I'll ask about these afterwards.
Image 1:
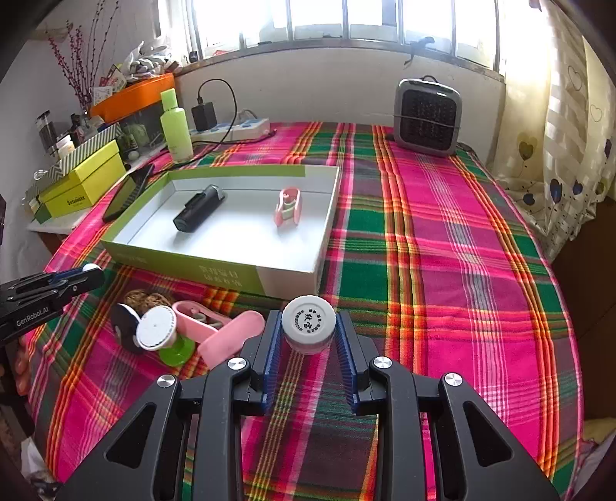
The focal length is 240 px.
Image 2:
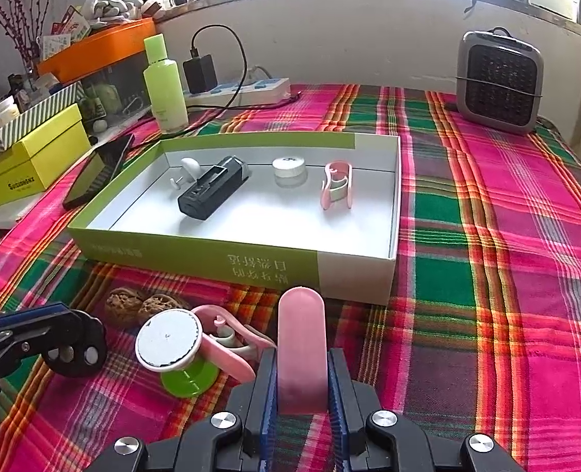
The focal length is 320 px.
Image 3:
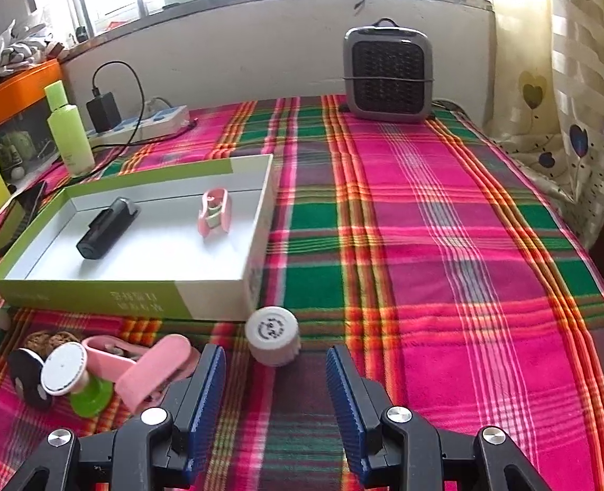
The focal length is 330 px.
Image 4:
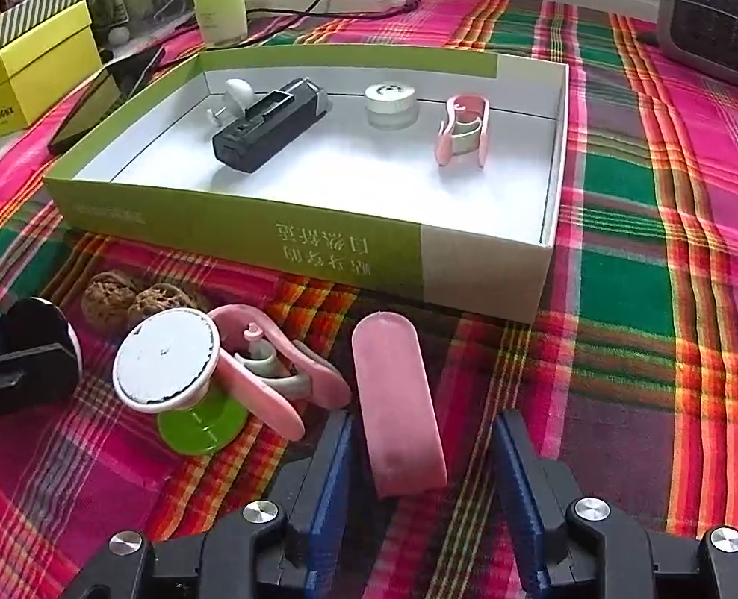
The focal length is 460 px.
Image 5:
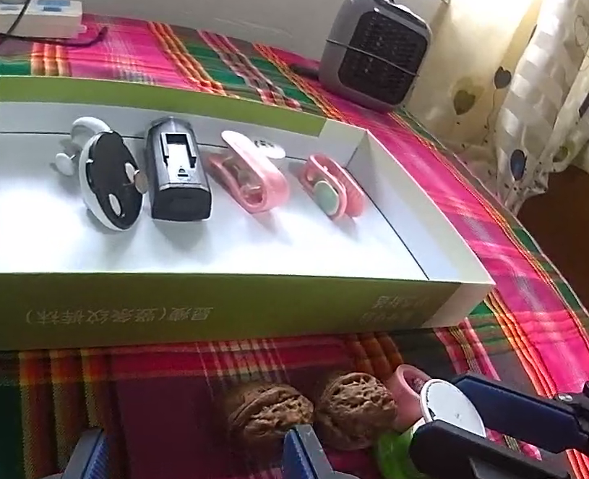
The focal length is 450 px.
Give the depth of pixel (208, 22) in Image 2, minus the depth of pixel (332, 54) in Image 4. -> 13.2 inches
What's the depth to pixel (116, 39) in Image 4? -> ~20.2 inches
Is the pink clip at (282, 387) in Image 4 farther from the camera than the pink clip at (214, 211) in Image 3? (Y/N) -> N
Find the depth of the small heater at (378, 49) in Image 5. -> ~18.8 inches
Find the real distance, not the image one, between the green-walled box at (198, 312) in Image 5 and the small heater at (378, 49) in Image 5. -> ~17.2 inches
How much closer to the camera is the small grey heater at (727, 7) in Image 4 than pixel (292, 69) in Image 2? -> 15.0 inches
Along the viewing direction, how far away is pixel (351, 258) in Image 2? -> ~5.8 inches
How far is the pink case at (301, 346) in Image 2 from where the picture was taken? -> ~4.2 inches
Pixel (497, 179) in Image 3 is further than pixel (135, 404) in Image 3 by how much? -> ~6.4 inches
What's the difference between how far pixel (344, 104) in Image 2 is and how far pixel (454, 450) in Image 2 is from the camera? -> ~14.8 inches
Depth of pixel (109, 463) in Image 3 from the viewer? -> ~2.2 inches
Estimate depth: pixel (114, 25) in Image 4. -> ~20.1 inches
